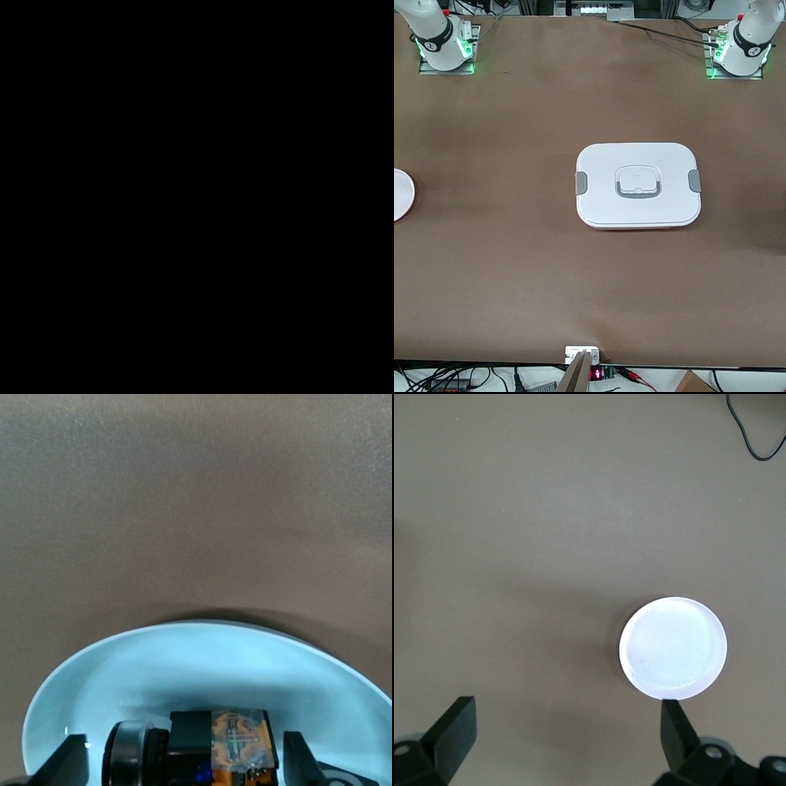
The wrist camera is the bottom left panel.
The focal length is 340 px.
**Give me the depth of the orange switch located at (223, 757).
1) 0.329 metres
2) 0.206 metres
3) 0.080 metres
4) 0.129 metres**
4

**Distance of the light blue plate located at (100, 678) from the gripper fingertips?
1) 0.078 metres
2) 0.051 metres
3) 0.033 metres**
2

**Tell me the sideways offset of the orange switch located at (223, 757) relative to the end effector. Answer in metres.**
0.016 metres right.

